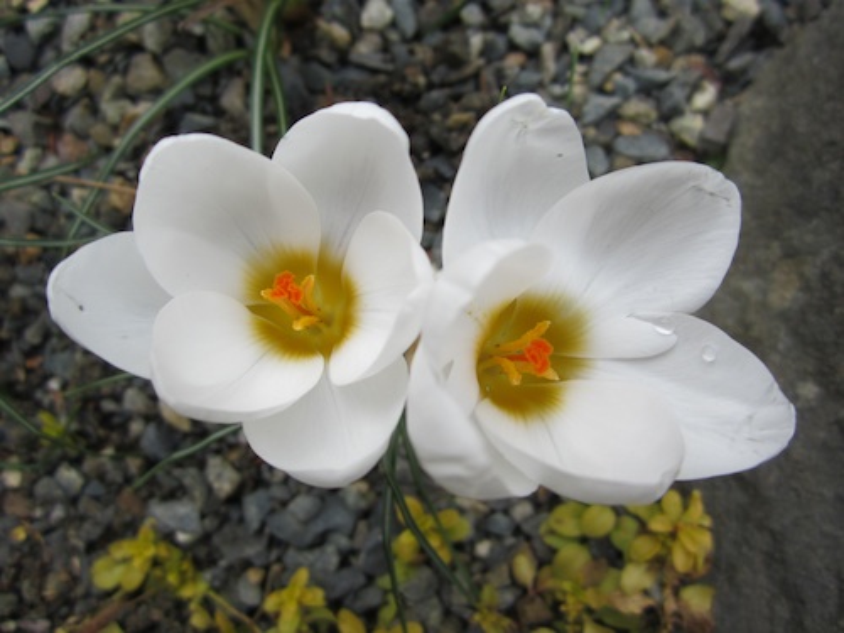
(1) How far away does the crocus petal @ x=595, y=443 sit from the point where this was shot in centimetres? Digits only.
Solution: 16.5
(2) How far back from the lens is the thin leaf @ x=149, y=119 in centimetres? Digits only.
Solution: 22.2
(3) Check whether the width of the white crocus flower @ x=583, y=326 is under 10 cm.
Solution: yes
(4) Can u tell how long the flower pair @ x=488, y=324 is
Use centimetres. Digits only.
Solution: 9.4
(5) Measure the width of the crocus petal @ x=595, y=443 from the image. Use centimetres. Digits only.
Solution: 1.5
(6) The grey stone @ x=643, y=147 — real length in centimetres? Digits only.
Solution: 1.2
